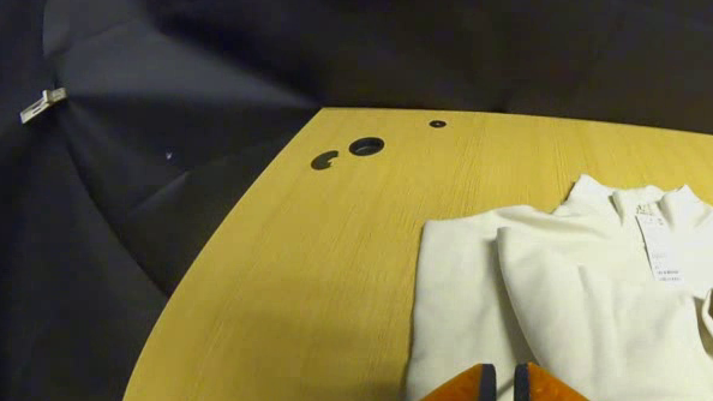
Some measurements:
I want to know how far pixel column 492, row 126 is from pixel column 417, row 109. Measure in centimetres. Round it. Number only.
15
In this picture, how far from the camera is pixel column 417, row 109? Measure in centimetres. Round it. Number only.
68
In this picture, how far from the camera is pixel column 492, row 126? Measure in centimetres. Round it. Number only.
60
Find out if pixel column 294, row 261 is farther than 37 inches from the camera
No
